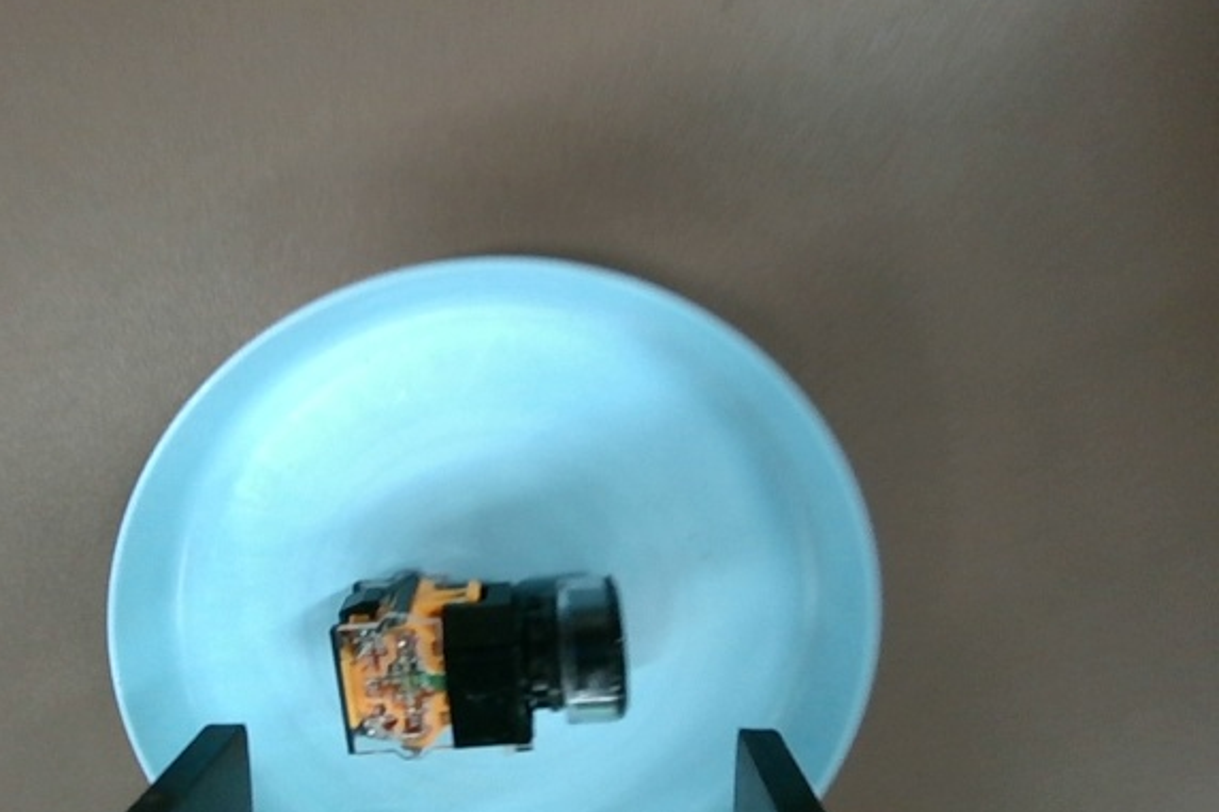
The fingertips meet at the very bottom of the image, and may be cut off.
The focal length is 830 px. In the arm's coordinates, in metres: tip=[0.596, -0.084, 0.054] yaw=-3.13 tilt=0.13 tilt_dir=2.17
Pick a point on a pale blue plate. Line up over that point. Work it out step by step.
Pale blue plate: at (506, 418)
Going straight down, the gripper lands at: (490, 711)
Error right in the image ≈ 0.006 m
Error up in the image ≈ 0.064 m
Image right, in the arm's axes = (cos(yaw), sin(yaw)) = (cos(-3.13), sin(-3.13)) = (-1.000, -0.012)
Image up, in the arm's axes = (-sin(yaw), cos(yaw)) = (0.012, -1.000)
Move = error right × image right + error up × image up = 0.006 × (-1.000, -0.012) + 0.064 × (0.012, -1.000) = (-0.005, -0.064) m
Goal = tip + move = (0.596, -0.084) + (-0.005, -0.064) = (0.591, -0.148) m
Distance to move = √((-0.005)² + (-0.064)²) = 0.064 m
Lined up before moving (within 0.02 m)? 0.064 ≥ 0.02, so no
